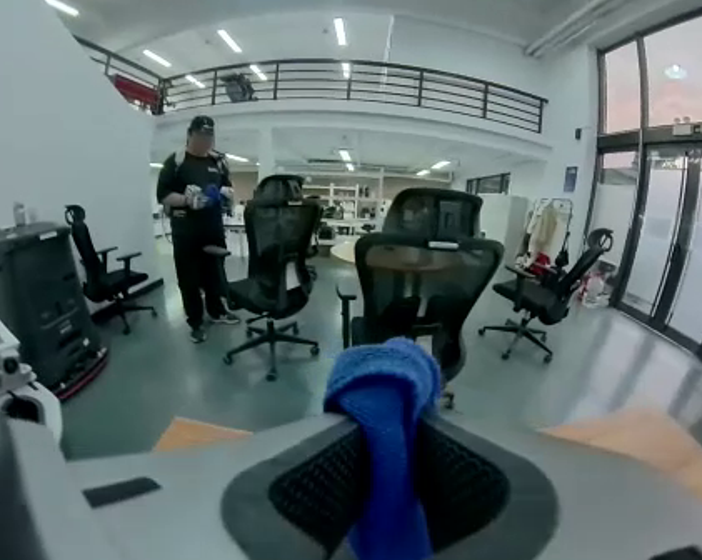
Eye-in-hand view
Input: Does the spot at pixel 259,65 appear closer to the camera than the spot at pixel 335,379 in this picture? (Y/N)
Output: N
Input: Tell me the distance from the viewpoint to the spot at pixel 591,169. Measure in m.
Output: 2.95 m
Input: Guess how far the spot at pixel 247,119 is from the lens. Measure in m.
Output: 4.18 m
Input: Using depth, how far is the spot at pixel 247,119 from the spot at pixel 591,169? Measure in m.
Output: 6.22 m
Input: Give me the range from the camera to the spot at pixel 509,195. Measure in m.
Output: 4.34 m
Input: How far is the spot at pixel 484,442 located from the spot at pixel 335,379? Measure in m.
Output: 0.06 m
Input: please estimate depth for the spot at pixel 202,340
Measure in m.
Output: 1.97 m
